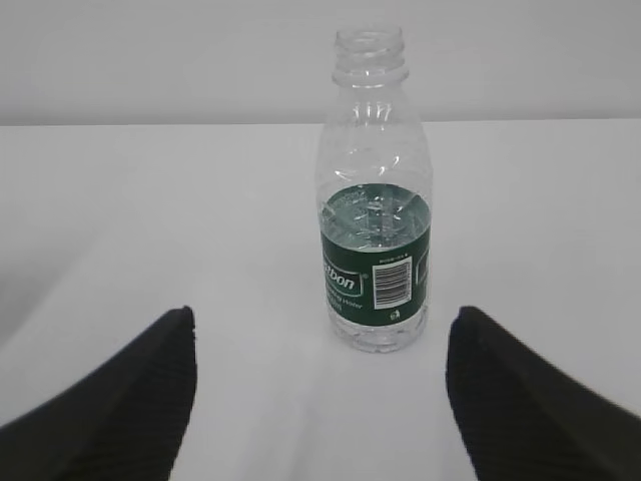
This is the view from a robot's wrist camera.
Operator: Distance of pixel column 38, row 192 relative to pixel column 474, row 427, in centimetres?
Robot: 49.1 centimetres
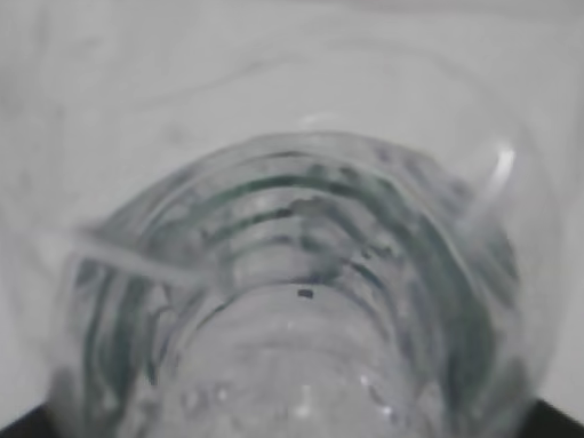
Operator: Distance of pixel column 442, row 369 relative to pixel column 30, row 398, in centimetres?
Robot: 18.0 centimetres
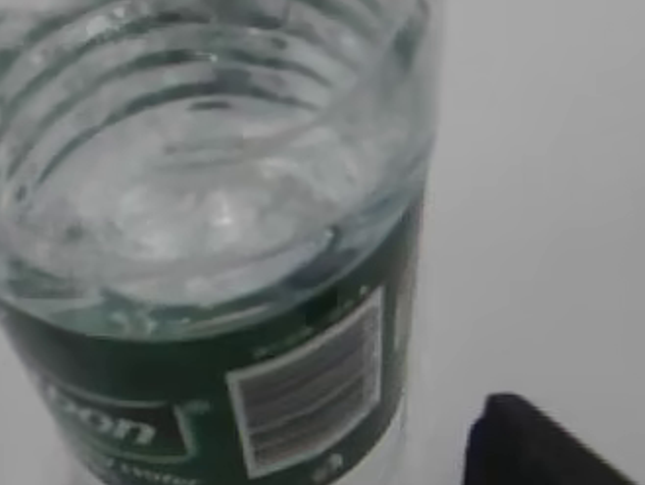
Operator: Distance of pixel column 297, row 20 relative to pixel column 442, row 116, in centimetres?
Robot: 4.7 centimetres
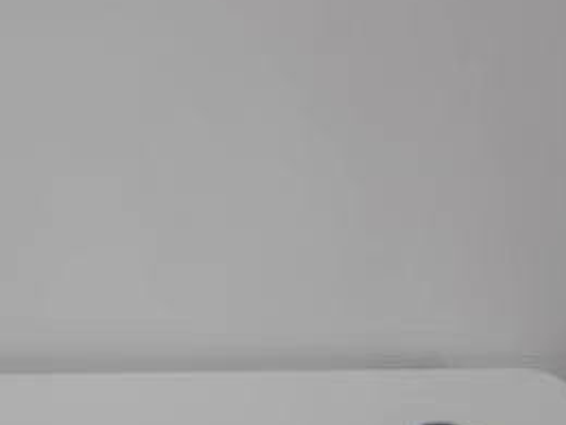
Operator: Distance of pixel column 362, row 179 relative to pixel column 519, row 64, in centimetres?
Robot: 11.2 centimetres
